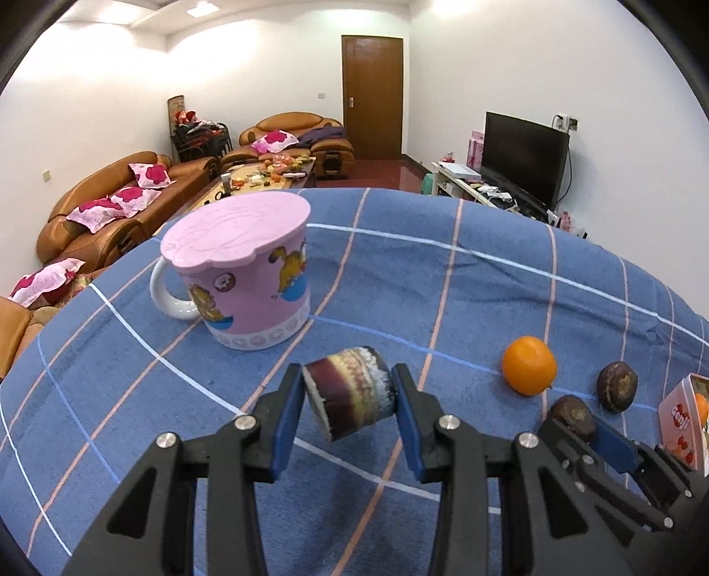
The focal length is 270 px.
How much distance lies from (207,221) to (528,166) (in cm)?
167.2

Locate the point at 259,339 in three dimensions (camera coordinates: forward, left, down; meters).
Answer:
(0.174, 0.058, 0.024)

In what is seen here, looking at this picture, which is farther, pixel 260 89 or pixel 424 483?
pixel 260 89

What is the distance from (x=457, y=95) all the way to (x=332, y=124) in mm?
1685

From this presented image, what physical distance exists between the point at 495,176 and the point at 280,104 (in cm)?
315.6

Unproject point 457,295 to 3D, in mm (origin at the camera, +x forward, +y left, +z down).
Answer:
(199, -86, -6)

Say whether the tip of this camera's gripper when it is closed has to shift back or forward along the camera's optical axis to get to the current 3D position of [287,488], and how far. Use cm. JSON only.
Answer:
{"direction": "back", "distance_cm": 2.3}

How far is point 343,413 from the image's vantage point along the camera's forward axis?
0.092 m

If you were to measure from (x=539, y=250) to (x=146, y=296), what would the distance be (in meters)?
0.345

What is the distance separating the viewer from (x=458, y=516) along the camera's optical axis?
0.138ft

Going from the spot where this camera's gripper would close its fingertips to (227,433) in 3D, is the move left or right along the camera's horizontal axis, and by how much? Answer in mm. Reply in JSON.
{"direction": "left", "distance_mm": 36}

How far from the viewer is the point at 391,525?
0.095m

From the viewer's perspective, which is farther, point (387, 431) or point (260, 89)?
point (260, 89)

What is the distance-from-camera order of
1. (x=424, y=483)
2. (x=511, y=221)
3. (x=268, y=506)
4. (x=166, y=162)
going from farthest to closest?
(x=166, y=162)
(x=511, y=221)
(x=268, y=506)
(x=424, y=483)

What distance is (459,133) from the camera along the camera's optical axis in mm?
2086

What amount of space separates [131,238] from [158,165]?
1376 mm

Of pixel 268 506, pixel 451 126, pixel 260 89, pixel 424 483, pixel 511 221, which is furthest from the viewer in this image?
pixel 260 89

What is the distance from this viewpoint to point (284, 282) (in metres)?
0.159

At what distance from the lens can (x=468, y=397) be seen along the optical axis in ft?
0.480

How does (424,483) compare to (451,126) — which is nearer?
(424,483)

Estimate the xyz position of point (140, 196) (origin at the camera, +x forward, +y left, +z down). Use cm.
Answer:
(162.0, 168.2, -86.8)

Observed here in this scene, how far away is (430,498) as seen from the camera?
104mm

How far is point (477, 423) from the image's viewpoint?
133mm

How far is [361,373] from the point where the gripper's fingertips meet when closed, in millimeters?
33

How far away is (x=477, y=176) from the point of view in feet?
5.268

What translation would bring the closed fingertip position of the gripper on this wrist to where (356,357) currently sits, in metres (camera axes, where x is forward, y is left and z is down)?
(-0.026, -0.004, -0.014)

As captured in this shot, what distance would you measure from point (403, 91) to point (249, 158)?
2488 millimetres
